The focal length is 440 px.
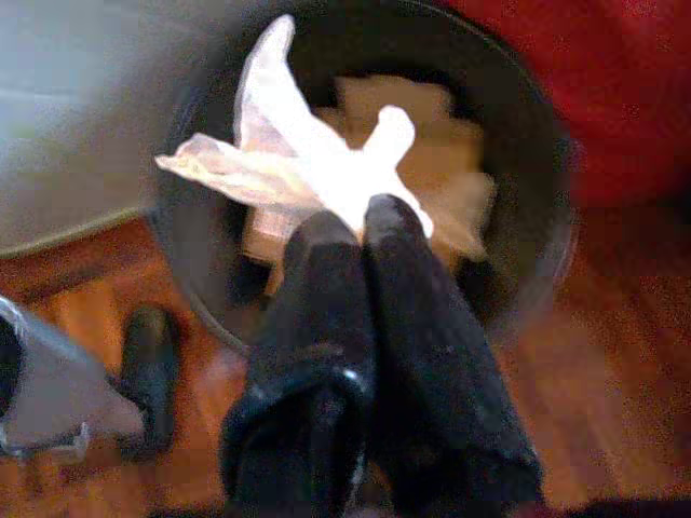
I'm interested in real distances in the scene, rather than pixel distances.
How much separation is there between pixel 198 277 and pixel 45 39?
19.6 centimetres

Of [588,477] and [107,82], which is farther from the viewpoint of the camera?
[588,477]

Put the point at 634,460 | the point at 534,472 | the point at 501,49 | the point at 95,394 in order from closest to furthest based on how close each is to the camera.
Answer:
1. the point at 534,472
2. the point at 501,49
3. the point at 95,394
4. the point at 634,460

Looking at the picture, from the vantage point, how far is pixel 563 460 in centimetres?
54.5

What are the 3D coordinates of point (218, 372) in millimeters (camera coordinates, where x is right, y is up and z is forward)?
(-165, -154, 574)

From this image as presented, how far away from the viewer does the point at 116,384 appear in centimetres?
50.6

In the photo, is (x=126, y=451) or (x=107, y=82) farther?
(x=126, y=451)

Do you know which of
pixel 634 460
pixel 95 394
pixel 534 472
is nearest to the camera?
pixel 534 472

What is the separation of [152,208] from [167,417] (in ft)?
1.088

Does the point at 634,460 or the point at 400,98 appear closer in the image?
the point at 400,98

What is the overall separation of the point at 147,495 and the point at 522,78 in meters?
0.619

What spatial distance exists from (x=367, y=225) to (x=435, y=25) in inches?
11.38

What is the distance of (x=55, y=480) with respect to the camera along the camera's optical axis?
558 mm

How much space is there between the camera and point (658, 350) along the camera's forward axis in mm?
560

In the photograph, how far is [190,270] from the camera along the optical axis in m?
0.344

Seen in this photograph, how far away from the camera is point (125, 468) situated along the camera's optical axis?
21.76 inches

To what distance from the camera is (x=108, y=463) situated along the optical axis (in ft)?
1.818

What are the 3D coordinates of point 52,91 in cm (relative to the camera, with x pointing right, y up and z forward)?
(-22.9, 13.0, 34.1)

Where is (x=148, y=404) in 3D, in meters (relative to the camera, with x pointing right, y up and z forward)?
(-0.241, -0.183, 0.535)

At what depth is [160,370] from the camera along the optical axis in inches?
22.02

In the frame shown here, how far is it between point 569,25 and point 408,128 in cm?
22.4

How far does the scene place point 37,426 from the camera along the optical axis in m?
0.320

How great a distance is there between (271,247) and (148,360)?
0.267 metres
